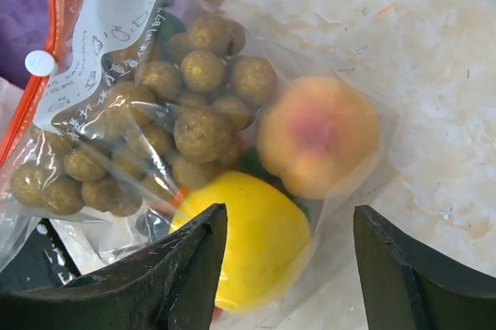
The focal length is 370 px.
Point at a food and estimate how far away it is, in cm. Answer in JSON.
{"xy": [269, 242], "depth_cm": 19.0}
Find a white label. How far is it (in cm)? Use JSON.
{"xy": [117, 7], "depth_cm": 19.3}
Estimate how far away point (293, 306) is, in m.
0.28
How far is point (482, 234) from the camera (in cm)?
27.7
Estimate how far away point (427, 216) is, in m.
0.28
